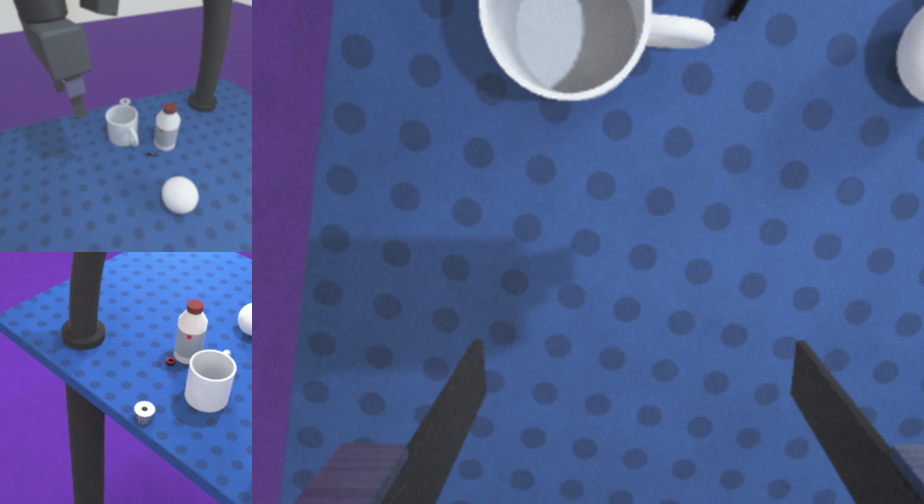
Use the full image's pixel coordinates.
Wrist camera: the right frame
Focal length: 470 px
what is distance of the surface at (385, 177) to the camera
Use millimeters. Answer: 320 millimeters
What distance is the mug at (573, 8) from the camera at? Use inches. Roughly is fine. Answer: 11 inches
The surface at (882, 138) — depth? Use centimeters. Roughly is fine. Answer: 29 centimeters
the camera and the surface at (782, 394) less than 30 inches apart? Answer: yes
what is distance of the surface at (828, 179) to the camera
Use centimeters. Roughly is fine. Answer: 31 centimeters
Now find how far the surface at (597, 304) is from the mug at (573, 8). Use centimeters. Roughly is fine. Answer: 20 centimeters
